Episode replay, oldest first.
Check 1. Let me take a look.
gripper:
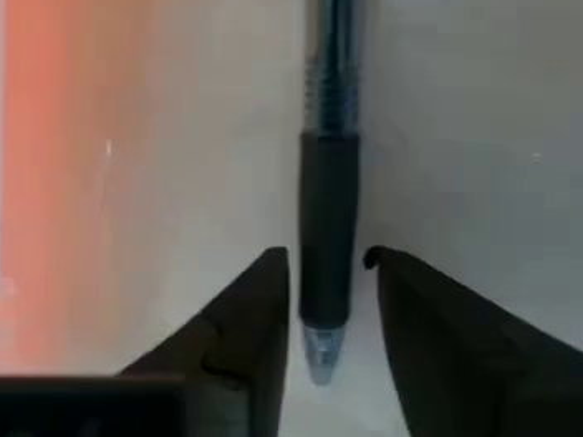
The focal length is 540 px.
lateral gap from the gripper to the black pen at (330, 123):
Left 0.2 cm.
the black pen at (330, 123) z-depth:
9.4 cm.
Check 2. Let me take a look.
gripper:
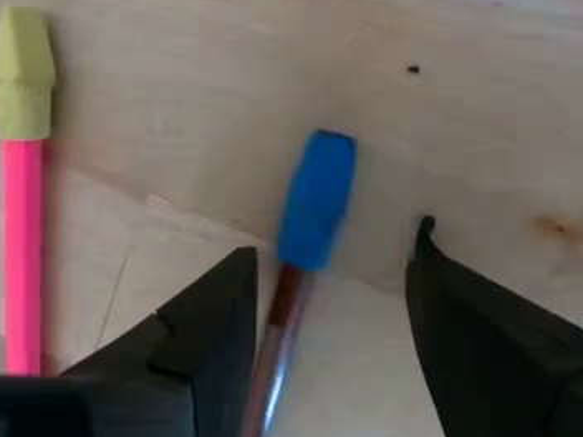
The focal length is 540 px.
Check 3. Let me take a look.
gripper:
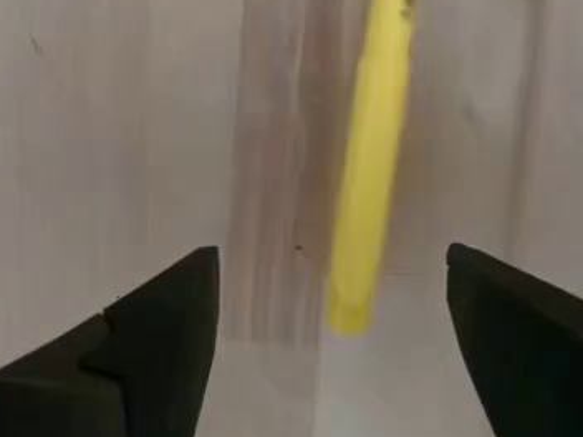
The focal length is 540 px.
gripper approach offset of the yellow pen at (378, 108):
2.0 cm.
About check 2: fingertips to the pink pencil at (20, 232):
6.2 cm.
